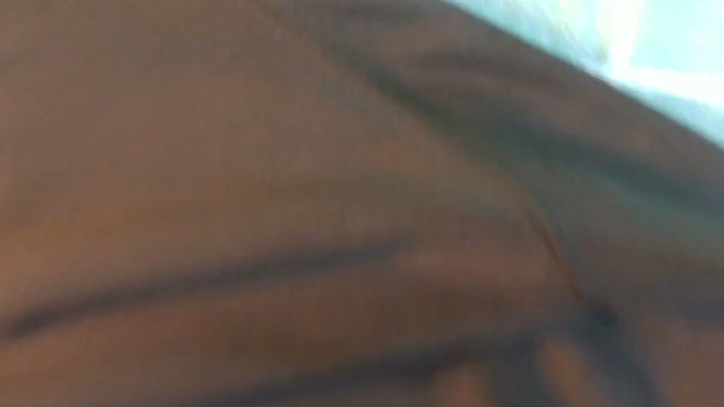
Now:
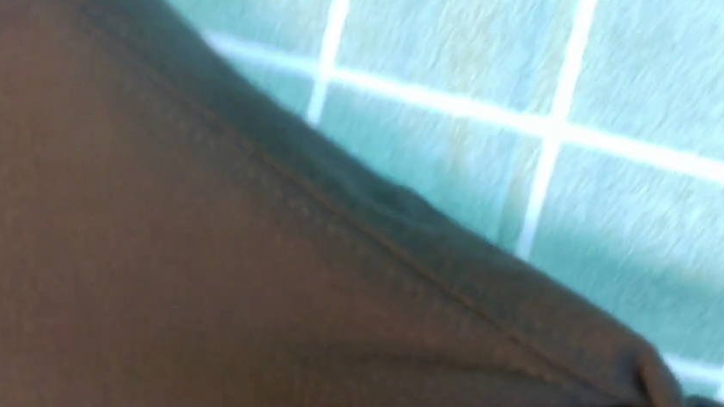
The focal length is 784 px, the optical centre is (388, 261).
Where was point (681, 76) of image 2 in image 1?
out of view
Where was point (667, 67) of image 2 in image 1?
out of view
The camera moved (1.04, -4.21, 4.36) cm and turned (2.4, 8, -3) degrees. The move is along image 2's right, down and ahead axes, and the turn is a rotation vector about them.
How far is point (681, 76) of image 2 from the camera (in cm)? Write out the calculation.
Match in image 1: out of view, so can't triangulate
Estimated depth ≈ 15.3 cm
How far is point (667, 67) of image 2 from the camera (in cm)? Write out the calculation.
Match in image 1: out of view, so can't triangulate
Estimated depth ≈ 15.3 cm
